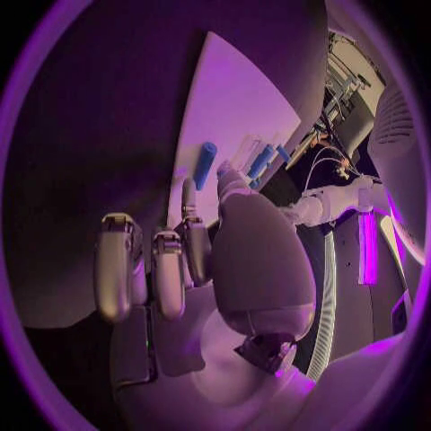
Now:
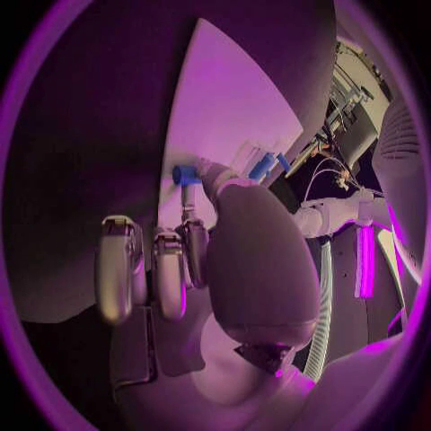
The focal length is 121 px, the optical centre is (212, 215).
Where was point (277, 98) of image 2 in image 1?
[275, 95]
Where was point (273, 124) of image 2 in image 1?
[272, 118]
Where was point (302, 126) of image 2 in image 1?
[299, 117]
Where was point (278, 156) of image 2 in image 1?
[278, 148]
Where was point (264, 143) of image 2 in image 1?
[264, 135]
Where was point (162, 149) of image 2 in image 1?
[176, 146]
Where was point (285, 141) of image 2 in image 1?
[284, 132]
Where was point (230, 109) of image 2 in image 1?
[234, 108]
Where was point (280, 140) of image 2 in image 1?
[279, 132]
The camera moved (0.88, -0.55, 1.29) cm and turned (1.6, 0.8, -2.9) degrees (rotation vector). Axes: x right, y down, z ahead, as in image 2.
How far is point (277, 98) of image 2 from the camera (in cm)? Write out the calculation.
In image 1: (275, 95)
Lens distortion: too large to triangulate
Estimated depth ≈ 10.5 cm
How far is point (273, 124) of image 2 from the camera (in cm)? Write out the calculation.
In image 1: (272, 118)
Lens distortion: too large to triangulate
Estimated depth ≈ 14.7 cm
